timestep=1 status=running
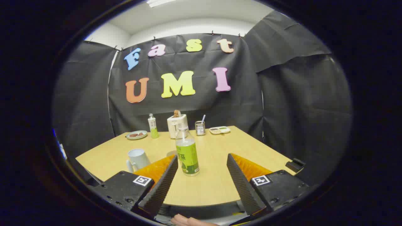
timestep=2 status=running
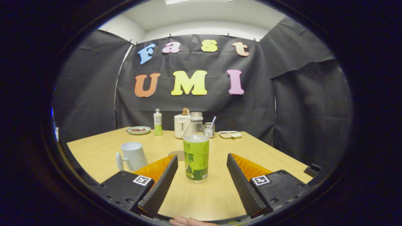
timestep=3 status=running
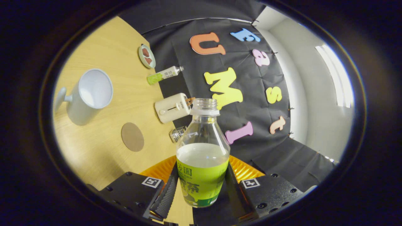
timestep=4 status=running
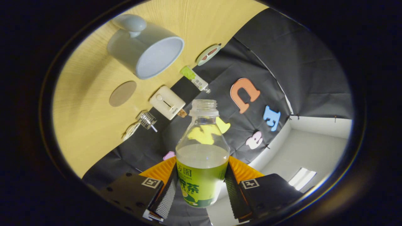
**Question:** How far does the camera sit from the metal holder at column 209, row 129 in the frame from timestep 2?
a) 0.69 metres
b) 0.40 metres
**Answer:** a)

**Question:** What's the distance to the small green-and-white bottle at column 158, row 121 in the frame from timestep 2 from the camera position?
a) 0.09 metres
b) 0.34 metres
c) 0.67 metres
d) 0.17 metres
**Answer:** c)

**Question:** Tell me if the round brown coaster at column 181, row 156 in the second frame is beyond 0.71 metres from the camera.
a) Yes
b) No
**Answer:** b)

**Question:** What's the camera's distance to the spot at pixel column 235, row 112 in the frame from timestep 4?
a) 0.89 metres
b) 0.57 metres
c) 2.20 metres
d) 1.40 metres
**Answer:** a)

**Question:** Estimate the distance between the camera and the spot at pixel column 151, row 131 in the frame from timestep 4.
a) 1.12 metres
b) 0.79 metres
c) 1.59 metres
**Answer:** b)

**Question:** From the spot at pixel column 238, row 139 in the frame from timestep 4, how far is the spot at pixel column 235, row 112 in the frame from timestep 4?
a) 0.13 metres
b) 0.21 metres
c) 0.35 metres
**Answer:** c)

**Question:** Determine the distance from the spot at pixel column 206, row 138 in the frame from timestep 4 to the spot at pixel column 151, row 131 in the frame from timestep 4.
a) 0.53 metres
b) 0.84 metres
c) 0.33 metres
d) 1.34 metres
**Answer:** b)

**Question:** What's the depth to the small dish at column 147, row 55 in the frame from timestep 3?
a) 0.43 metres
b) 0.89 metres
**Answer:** a)

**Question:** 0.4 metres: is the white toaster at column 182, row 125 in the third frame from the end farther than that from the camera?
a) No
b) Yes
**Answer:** b)

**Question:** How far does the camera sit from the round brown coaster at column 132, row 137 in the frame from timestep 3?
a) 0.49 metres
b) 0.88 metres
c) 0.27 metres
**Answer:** c)

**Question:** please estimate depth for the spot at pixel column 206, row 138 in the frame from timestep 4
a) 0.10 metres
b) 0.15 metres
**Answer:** a)

